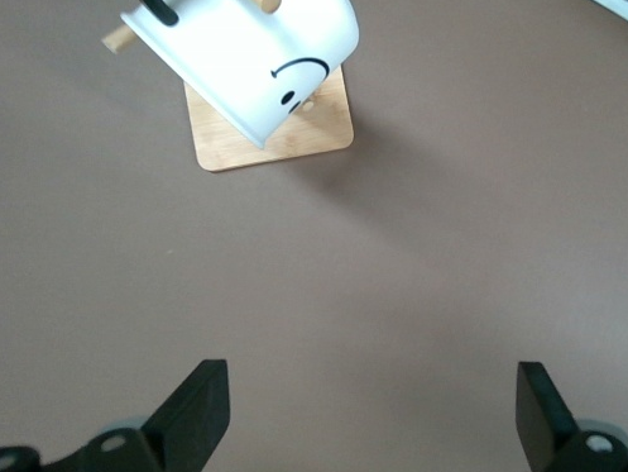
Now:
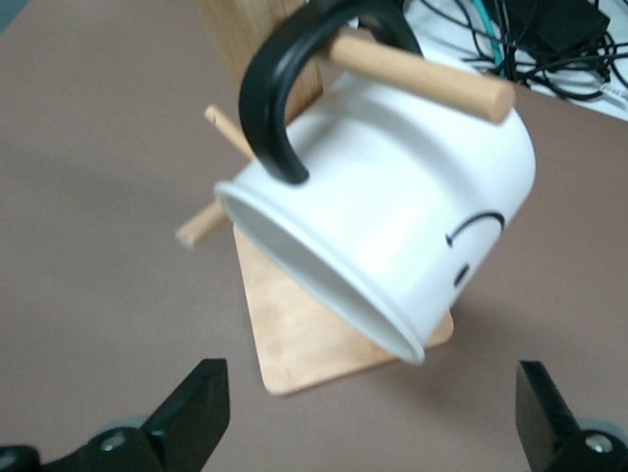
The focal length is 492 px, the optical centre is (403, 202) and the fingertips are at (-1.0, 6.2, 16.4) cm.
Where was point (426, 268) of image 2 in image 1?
[256, 91]
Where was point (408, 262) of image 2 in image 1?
[243, 86]
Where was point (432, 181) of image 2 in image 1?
[264, 32]
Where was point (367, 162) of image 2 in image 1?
[218, 13]
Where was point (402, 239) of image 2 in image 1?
[239, 70]
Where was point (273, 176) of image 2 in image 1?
[154, 16]
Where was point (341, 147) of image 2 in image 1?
[203, 0]
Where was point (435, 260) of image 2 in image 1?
[265, 86]
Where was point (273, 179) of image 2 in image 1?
[155, 18]
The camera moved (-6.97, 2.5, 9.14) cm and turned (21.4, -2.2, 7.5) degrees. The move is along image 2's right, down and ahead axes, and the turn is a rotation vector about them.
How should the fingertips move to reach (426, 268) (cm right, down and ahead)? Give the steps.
Match in image 1: (256, 91)
Lens distortion: small
With the camera's turn undone = (256, 91) rotated by (-21.4, 2.2, -7.5) degrees = (276, 296)
Parallax in x = 276 - 426 = -150 px
Pixels from centre = 276 - 403 = -127 px
Depth = (focal length · move right - pixels from centre · move ahead) / parallax = (492 · (-6.97) - (-127) · 9.14) / (-150) = (-3429.24 - (-1160.78)) / (-150) = -2268.46 / (-150) = 15.1 cm
Right of the camera = (x - centre x) · depth / focal length = (426 - 403) · 15.1 / 492 = 0.7 cm
Down from the camera = (y - centre y) · depth / focal length = (268 - 202) · 15.1 / 492 = 2.0 cm
From the fingertips = (right, down, depth) - fingertips = (0.7, 2.0, 15.1) - (-1.0, 6.2, 16.4) = (1.7, -4.2, -1.3) cm
Would closing now pinch that exact spot? no
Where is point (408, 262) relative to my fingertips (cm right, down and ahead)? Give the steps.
Match in image 1: (243, 86)
Lens distortion: small
With the camera's turn undone = (243, 86) rotated by (-21.4, 2.2, -7.5) degrees = (264, 292)
Parallax in x = 264 - 408 = -144 px
Pixels from centre = 264 - 403 = -139 px
Depth = (focal length · move right - pixels from centre · move ahead) / parallax = (492 · (-6.97) - (-139) · 9.14) / (-144) = (-3429.24 - (-1270.46)) / (-144) = -2158.78 / (-144) = 15.0 cm
Right of the camera = (x - centre x) · depth / focal length = (408 - 403) · 15.0 / 492 = 0.2 cm
Down from the camera = (y - centre y) · depth / focal length = (262 - 202) · 15.0 / 492 = 1.8 cm
From the fingertips = (right, down, depth) - fingertips = (0.2, 1.8, 15.0) - (-1.0, 6.2, 16.4) = (1.2, -4.4, -1.4) cm
Would closing now pinch that exact spot? no
